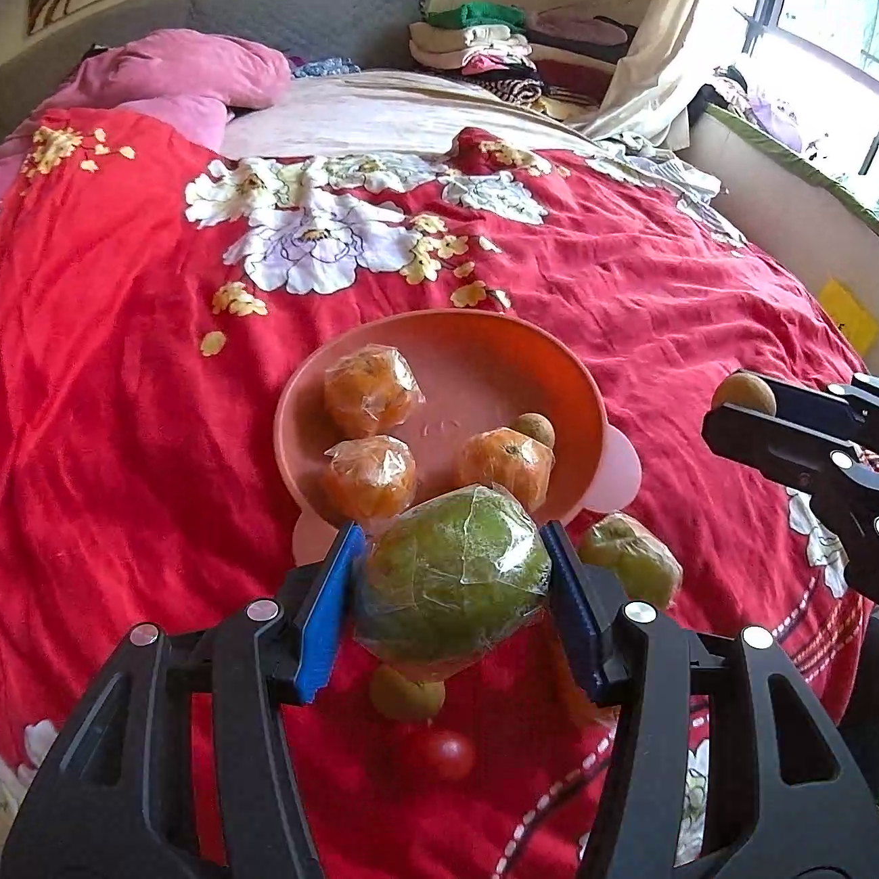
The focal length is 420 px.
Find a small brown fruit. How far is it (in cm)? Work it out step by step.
Pixel: (534, 429)
Edge pixels: (517, 417), (555, 437)
Span in pixels = √((555 - 517)² + (437 - 417)²) = 43 px
Physical span ≈ 2.0 cm
Distance from the camera = focal length · physical span / span in pixels = 420 · 2.0 / 43 = 19.5 cm
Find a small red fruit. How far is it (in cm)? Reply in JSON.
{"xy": [440, 754], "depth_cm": 11.3}
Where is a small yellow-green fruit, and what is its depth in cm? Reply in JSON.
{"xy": [406, 697], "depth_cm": 12.2}
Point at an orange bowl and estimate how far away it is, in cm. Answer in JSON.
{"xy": [490, 351], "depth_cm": 22.7}
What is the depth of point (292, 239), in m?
0.28
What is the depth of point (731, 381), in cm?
11.6
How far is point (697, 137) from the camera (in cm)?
125.3
